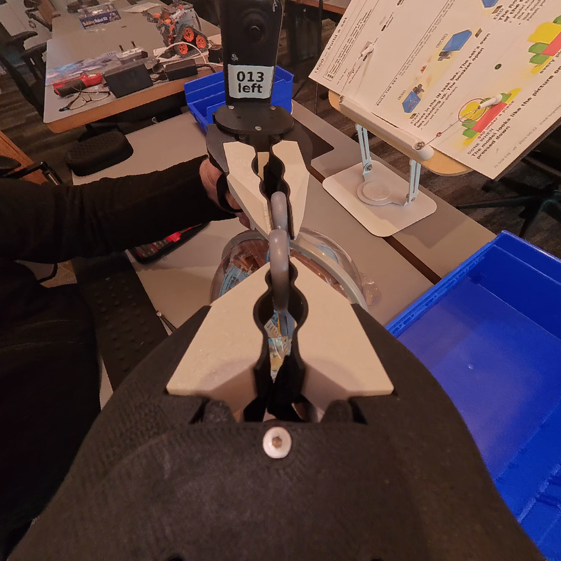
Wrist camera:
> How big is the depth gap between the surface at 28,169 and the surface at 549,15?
0.387 meters
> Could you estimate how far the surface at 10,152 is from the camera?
0.712 meters
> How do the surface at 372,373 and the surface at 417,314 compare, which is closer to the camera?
The surface at 372,373
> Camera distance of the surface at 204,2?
3.321 meters
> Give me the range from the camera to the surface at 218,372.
0.068 meters
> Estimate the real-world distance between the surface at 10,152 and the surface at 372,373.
1.141 meters
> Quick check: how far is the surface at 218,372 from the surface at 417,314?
0.349 meters
